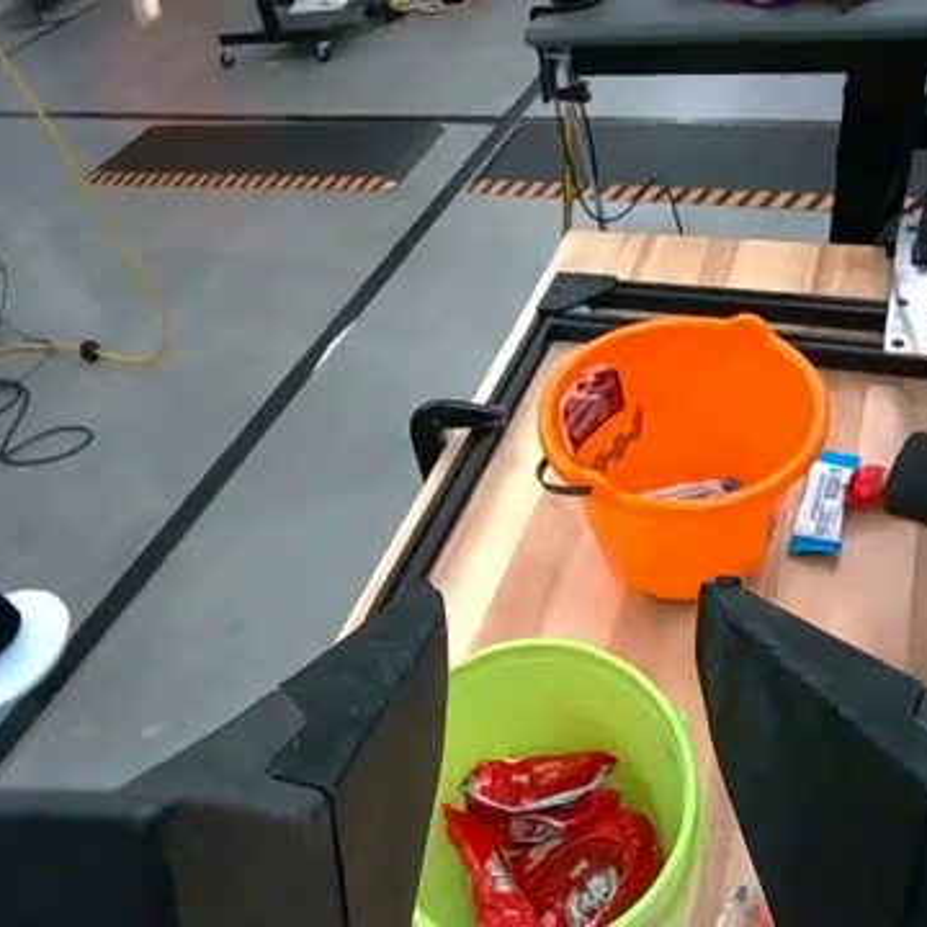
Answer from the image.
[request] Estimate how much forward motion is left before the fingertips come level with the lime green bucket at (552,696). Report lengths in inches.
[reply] 10.9 in
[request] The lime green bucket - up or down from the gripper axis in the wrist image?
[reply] down
